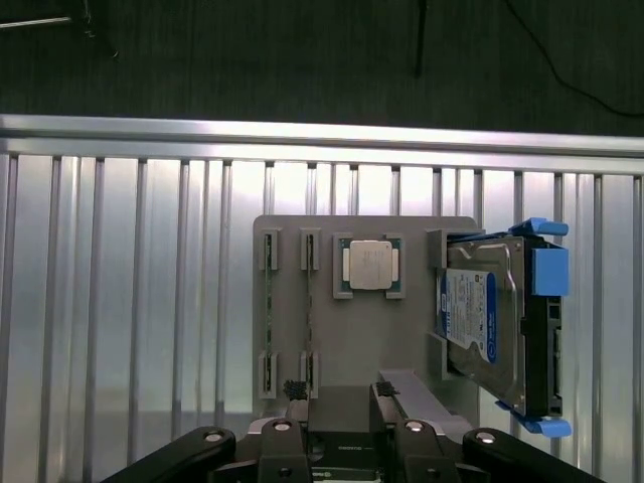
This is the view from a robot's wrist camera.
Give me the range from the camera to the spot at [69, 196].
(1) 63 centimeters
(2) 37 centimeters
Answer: (2) 37 centimeters
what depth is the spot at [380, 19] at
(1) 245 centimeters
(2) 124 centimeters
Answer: (2) 124 centimeters
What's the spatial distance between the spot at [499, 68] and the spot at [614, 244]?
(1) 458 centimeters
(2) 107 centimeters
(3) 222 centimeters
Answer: (2) 107 centimeters
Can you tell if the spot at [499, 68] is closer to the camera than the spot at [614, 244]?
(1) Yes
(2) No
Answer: (2) No
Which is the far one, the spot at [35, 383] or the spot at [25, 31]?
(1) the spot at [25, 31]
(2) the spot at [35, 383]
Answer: (1) the spot at [25, 31]
